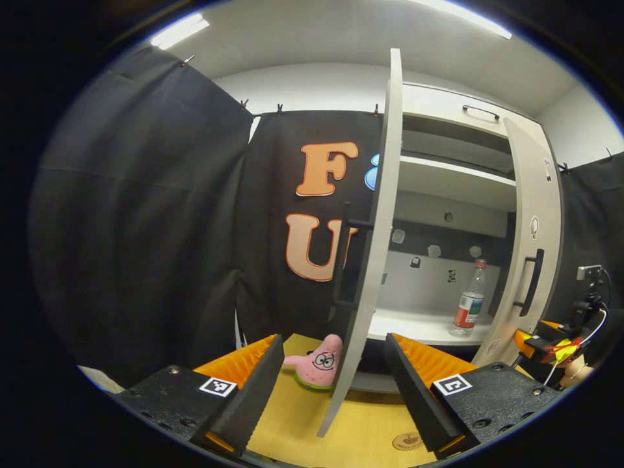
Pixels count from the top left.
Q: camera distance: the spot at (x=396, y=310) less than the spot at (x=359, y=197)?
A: yes
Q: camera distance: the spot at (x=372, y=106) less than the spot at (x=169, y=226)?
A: no
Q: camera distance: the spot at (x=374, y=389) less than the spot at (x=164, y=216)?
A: yes
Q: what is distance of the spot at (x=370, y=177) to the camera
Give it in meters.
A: 0.865
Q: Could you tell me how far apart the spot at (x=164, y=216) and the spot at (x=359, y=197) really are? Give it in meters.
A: 0.790
